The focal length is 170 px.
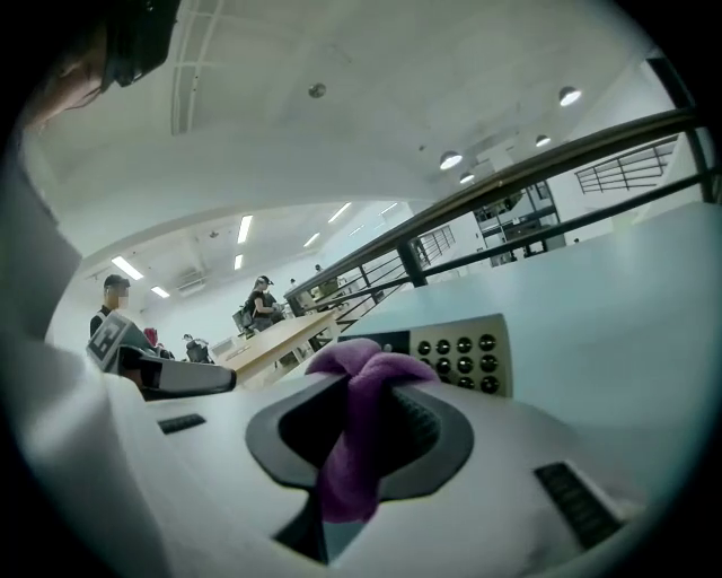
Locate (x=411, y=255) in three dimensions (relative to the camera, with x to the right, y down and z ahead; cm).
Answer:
(18.9, -12.8, 65.2)

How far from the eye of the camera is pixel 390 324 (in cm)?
40.0

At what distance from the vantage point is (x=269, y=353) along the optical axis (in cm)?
72.3

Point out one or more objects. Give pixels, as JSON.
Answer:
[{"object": "wooden desk", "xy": [282, 336]}]

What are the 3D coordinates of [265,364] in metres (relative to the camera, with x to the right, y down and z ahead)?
(-0.457, 0.356, 0.701)

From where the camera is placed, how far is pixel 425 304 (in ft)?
1.338

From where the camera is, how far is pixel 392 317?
433mm

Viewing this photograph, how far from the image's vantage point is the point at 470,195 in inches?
16.70

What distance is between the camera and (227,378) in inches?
5.64

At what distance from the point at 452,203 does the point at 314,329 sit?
850 mm

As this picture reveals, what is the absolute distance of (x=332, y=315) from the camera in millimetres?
984

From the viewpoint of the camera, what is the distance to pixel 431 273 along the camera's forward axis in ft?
2.072
